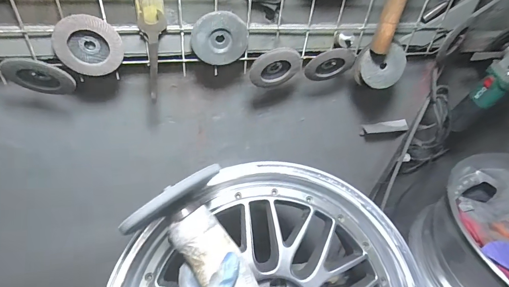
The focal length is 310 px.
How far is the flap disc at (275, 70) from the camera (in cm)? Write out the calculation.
Endpoints: (250, 80), (300, 55)
Physical size ≈ 10.3 cm
Size in the image = √((300 − 250)² + (80 − 55)²) = 56 px
Depth = focal length × physical size / size in the image = 310 × 10.3 / 56 = 57.0 cm
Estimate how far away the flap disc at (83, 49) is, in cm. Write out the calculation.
Endpoints: (51, 45), (122, 45)
Physical size ≈ 11.0 cm
Size in the image = 122 − 51 = 71 px
Depth = focal length × physical size / size in the image = 310 × 11.0 / 71 = 48.0 cm
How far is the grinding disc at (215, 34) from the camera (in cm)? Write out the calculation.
Endpoints: (190, 39), (248, 39)
Physical size ≈ 9.6 cm
Size in the image = 248 − 190 = 58 px
Depth = focal length × physical size / size in the image = 310 × 9.6 / 58 = 51.3 cm
